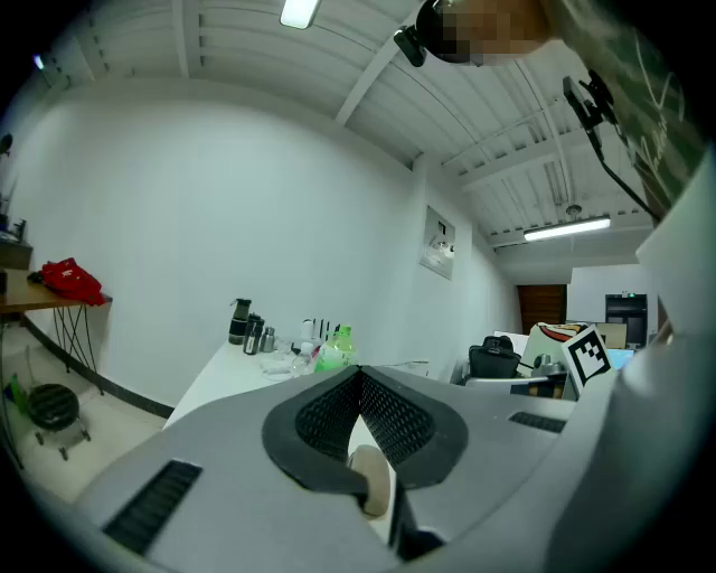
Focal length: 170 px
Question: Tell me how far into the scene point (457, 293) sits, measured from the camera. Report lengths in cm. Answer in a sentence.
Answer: Point (457, 293) is at a depth of 159.6cm.

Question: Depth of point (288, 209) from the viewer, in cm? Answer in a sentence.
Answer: The estimated depth of point (288, 209) from the camera is 106.0cm.

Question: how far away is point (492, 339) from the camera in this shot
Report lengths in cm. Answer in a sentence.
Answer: The camera sees point (492, 339) at a depth of 131.4cm.

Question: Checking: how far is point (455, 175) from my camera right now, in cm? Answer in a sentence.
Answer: The camera is separated from point (455, 175) by 173.1cm.

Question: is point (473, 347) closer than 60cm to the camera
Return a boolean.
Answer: false

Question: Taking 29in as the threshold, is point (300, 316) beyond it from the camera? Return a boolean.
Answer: true

